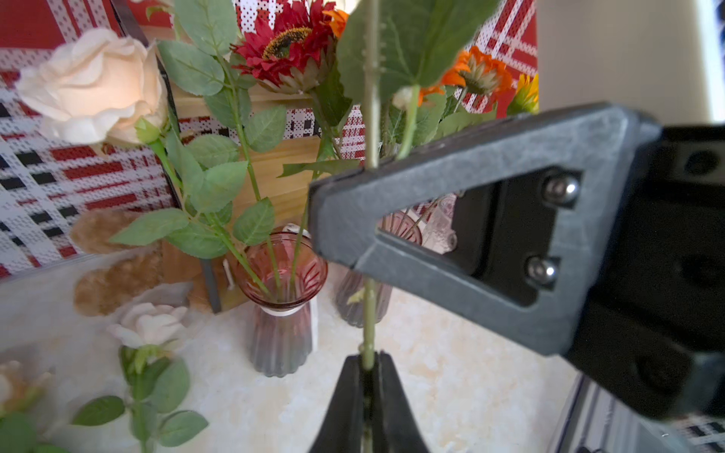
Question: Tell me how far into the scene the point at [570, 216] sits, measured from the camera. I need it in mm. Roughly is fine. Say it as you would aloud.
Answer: sixty-six millimetres

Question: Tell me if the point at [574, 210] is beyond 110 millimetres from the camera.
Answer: no

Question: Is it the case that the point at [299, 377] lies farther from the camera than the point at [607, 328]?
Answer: yes

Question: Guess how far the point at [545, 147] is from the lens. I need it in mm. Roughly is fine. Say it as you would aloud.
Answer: sixty millimetres

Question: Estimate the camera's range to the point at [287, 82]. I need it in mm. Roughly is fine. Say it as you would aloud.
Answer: one hundred eighty-eight millimetres

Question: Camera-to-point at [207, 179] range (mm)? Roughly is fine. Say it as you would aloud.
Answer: one hundred ninety-four millimetres

